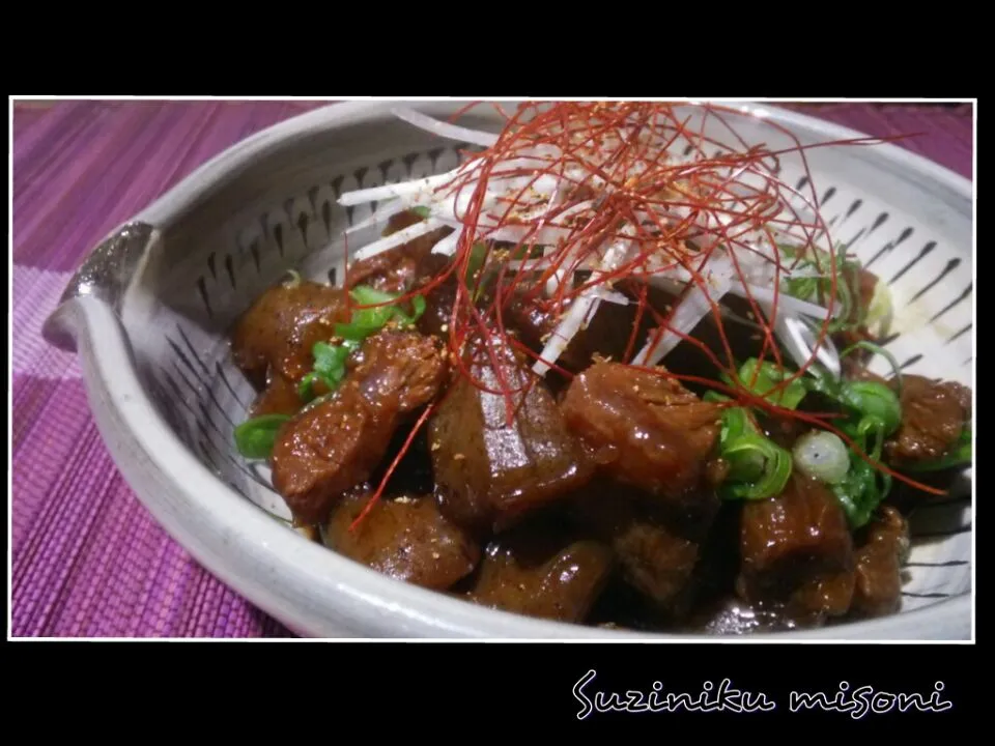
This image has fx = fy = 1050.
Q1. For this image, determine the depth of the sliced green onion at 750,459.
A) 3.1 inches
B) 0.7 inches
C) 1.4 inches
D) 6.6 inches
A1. D)

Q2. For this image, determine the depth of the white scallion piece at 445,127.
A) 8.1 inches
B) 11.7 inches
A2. A)

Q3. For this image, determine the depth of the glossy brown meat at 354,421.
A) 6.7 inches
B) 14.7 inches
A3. A)

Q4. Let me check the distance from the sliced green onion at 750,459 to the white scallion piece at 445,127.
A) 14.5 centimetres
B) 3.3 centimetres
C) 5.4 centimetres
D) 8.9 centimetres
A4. D)

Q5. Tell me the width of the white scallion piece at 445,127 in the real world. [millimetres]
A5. 3 millimetres

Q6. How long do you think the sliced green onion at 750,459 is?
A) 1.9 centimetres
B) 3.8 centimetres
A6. A)

